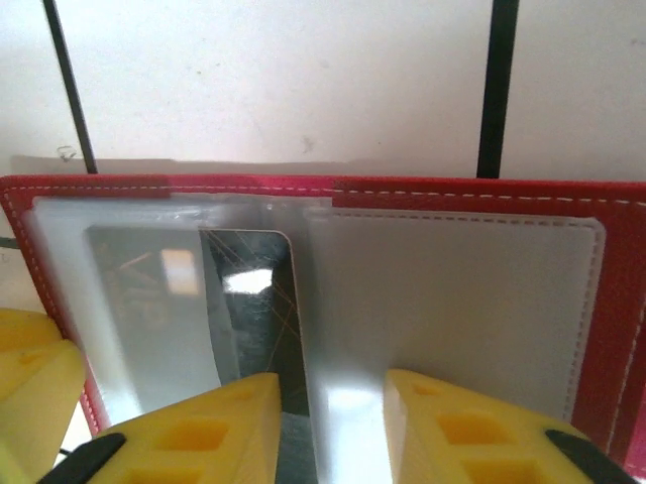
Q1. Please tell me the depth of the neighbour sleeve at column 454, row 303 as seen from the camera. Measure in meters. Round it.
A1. 0.08 metres.

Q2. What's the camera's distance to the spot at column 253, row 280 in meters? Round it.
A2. 0.09 metres.

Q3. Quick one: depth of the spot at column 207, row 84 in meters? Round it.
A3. 0.09 metres.

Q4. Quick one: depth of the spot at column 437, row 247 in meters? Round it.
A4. 0.08 metres.

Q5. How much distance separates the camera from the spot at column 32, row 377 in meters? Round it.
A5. 0.10 metres.

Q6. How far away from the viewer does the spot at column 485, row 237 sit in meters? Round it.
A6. 0.07 metres.

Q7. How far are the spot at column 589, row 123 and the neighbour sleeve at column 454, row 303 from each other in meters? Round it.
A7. 0.04 metres.

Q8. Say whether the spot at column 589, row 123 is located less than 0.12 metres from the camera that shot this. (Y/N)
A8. Y.

